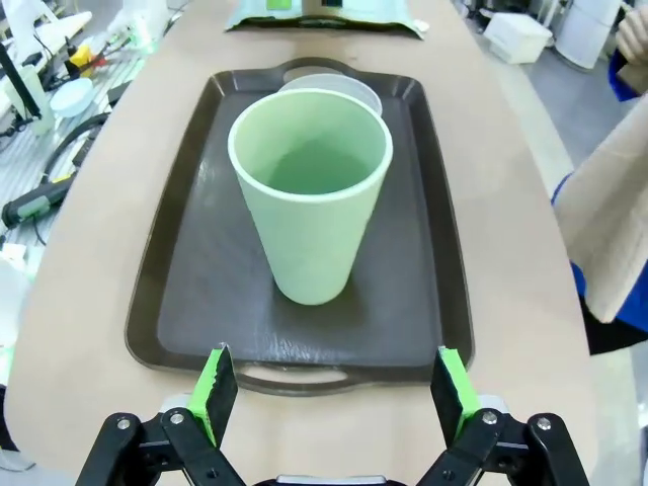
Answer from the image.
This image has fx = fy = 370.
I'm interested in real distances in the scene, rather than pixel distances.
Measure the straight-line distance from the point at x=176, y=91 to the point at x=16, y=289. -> That's roughly 39.1 centimetres.
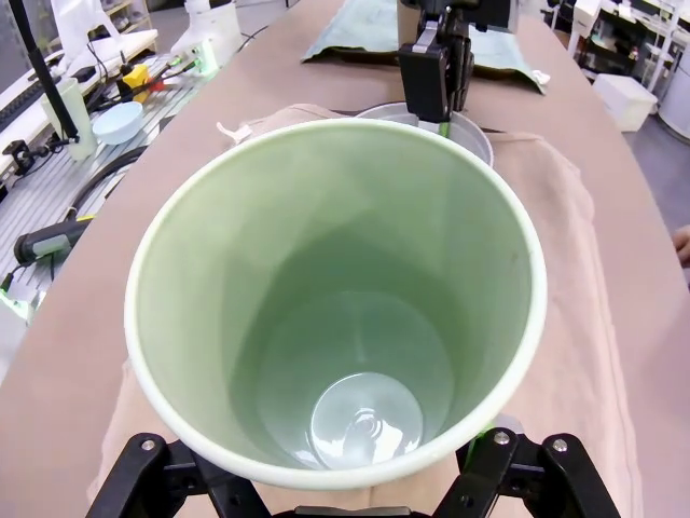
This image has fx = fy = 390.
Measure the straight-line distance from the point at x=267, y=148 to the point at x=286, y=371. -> That's roughly 9.1 centimetres.
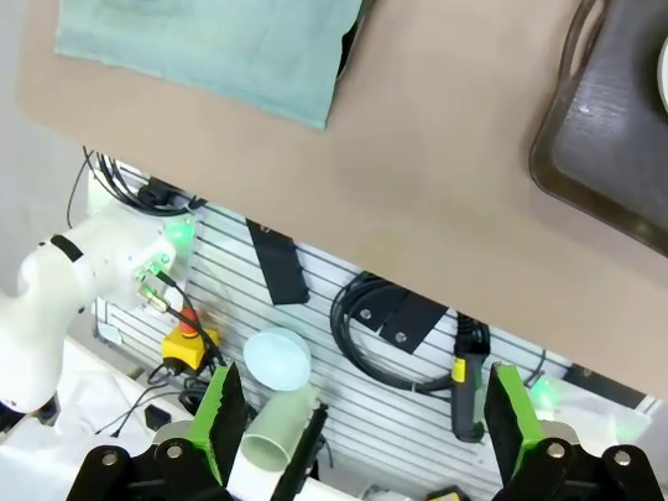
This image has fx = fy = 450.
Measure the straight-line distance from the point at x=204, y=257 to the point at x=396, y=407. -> That's roughly 40.6 centimetres.
